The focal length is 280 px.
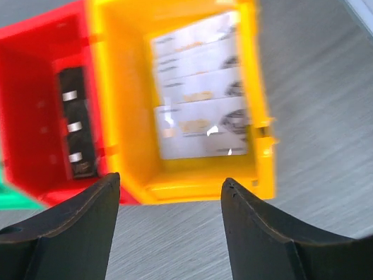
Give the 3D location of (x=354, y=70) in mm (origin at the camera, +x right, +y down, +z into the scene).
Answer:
(140, -58, 237)

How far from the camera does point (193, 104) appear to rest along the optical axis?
0.270 meters

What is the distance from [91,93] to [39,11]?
0.194 metres

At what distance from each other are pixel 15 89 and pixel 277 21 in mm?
259

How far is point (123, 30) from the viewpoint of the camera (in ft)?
0.799

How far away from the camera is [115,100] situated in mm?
220

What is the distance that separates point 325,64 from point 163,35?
150mm

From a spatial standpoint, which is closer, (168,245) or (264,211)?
(264,211)

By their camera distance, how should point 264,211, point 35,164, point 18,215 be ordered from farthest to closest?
point 18,215 > point 35,164 > point 264,211

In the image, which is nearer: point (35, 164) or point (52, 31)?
point (52, 31)

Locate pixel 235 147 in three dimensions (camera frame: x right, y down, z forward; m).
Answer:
(0.046, 0.007, 0.261)

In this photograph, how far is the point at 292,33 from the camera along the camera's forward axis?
0.250 metres

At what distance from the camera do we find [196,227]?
11.09 inches

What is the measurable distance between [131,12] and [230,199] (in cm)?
18.3

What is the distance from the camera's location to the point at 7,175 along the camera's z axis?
0.252 meters

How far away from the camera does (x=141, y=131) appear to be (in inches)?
10.00

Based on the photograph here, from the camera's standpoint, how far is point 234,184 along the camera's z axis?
0.131m
